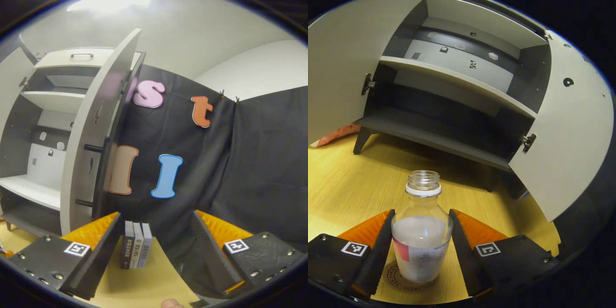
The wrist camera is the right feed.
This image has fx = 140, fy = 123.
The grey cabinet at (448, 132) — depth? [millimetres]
422mm.
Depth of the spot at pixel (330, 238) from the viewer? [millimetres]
40mm.
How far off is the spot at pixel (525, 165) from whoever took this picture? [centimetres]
33.8cm.
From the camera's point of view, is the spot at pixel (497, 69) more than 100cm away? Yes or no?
No.
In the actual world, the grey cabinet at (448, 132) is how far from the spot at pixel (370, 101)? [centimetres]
25.4cm.
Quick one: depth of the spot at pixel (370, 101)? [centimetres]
27.1cm.
